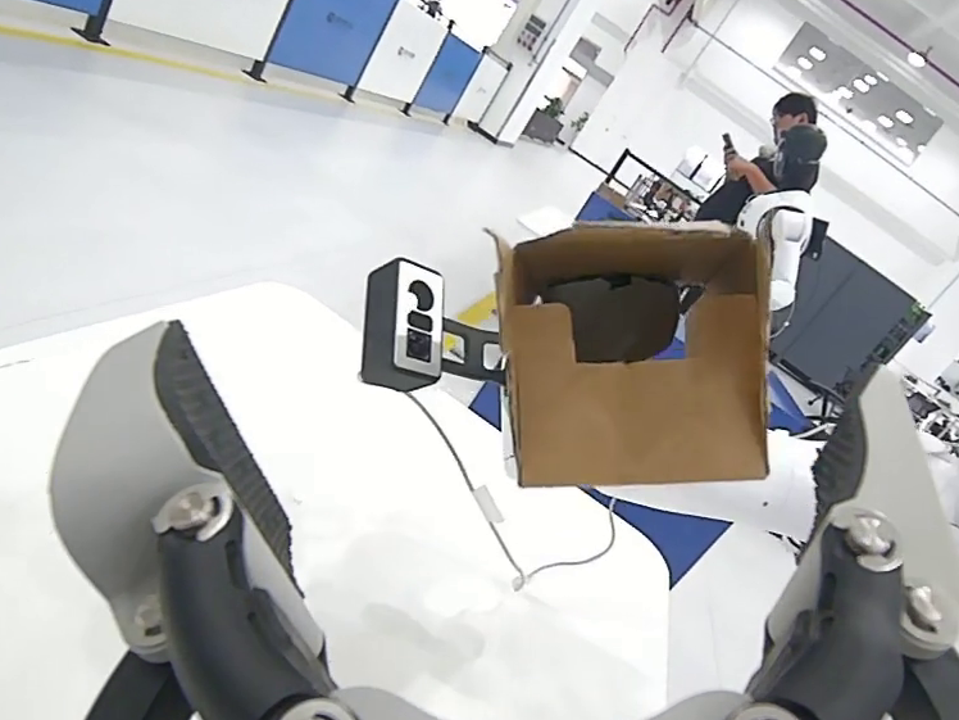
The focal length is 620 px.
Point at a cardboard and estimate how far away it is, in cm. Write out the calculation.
Location: (648, 421)
Edges: (505, 355), (765, 351)
Size in pixels = sqrt((765 - 505)^2 + (355 - 351)^2) = 260 px
True size ≈ 8.2 cm
Depth = focal length * true size / size in pixels = 620 * 8.2 / 260 = 19.6 cm
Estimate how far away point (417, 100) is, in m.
5.89
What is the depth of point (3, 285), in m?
1.43
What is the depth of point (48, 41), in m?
2.71
